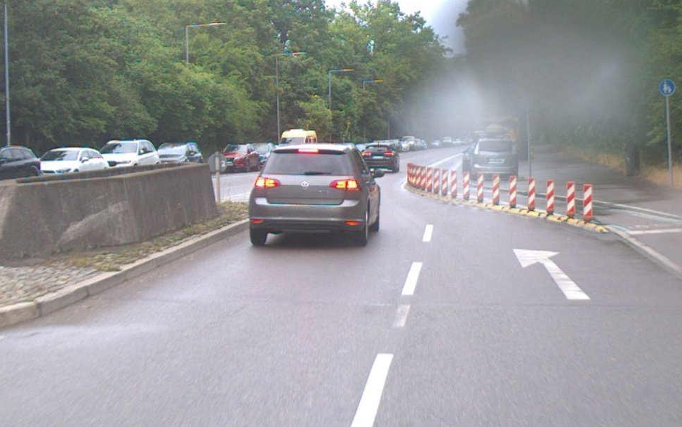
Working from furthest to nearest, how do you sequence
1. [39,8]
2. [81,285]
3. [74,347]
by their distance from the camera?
[39,8], [81,285], [74,347]

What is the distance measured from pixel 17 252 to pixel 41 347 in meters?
4.25

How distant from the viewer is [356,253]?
15.9 meters

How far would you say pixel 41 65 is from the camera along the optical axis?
47.2 m

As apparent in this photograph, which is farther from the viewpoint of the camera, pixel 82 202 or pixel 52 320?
pixel 82 202

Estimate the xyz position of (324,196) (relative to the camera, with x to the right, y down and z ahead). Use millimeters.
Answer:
(-223, -228, 15383)

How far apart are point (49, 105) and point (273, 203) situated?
119 ft

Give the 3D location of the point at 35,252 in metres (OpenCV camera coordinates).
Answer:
(-3.46, 0.41, 13.20)

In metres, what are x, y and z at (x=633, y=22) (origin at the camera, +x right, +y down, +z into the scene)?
(8.98, -5.61, 34.13)

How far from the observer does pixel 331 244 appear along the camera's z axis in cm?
1553

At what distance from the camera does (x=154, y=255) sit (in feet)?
47.0

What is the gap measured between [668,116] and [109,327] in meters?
23.6

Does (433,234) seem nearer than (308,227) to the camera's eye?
No

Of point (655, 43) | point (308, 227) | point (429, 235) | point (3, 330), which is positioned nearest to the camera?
point (3, 330)

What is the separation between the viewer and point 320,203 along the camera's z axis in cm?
1540

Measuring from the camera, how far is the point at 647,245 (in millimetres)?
15969

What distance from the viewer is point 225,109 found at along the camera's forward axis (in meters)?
69.1

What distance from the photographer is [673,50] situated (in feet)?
100.0

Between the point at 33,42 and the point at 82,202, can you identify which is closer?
the point at 82,202

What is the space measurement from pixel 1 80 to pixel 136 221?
33.3 metres

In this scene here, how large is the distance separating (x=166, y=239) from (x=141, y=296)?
13.4ft

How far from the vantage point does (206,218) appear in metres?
18.7

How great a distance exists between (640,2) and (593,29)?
1.61 metres
